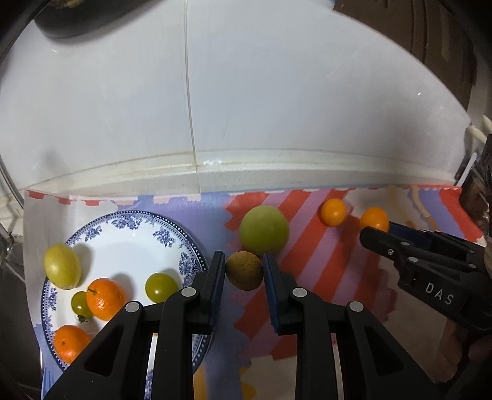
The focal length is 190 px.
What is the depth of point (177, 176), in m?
0.213
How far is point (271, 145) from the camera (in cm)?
21.5
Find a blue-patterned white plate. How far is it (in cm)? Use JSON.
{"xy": [123, 246], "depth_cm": 18.0}
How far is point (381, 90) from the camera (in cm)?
15.7
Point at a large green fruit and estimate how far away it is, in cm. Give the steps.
Pixel: (263, 230)
Opposite edges: (240, 235), (288, 224)
Span in pixels = sqrt((288 - 240)**2 + (235 - 224)**2) = 49 px
Real span ~ 4.6 cm
Distance from the camera = focal length * real span / span in pixels = 190 * 4.6 / 49 = 17.8 cm
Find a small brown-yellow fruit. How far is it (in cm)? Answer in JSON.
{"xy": [243, 266], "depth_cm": 12.4}
